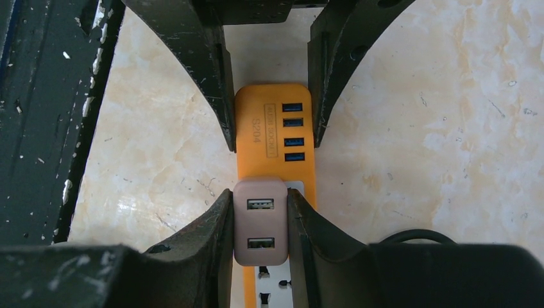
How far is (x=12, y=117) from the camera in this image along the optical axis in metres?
0.197

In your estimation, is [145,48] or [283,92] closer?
[283,92]

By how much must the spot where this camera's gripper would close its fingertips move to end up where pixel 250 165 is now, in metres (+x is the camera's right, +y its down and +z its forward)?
(-0.009, -0.014, 0.022)

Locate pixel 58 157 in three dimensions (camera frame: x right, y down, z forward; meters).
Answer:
(-0.156, 0.001, 0.200)

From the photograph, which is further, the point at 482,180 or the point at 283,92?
the point at 482,180

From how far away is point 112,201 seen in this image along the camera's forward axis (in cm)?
20.3

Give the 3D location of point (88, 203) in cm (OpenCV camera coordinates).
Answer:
(-13.5, 3.5, 20.3)

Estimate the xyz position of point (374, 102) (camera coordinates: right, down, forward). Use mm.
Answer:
(75, -40, 204)

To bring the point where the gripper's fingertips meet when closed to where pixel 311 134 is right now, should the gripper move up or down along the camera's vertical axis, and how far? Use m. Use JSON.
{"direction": "up", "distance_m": 0.034}

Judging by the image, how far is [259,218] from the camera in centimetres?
12.7

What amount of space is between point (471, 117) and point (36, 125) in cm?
32.0

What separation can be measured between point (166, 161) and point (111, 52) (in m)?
0.089

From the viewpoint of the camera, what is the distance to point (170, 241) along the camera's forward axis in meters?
0.079

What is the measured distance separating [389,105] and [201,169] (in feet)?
0.481

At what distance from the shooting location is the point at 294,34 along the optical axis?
20.2cm

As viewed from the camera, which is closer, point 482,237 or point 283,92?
point 283,92

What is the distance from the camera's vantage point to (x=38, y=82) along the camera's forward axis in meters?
0.198

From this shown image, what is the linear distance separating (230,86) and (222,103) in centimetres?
2.2

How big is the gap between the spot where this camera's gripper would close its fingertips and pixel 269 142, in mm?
36

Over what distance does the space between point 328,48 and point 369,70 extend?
8.7cm

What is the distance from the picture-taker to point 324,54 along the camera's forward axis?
13.8 cm

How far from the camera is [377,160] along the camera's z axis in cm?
20.6

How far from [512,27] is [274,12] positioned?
0.188 meters

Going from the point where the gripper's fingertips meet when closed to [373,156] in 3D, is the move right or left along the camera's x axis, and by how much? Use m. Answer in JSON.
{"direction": "right", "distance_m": 0.079}

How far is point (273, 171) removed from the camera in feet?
0.563
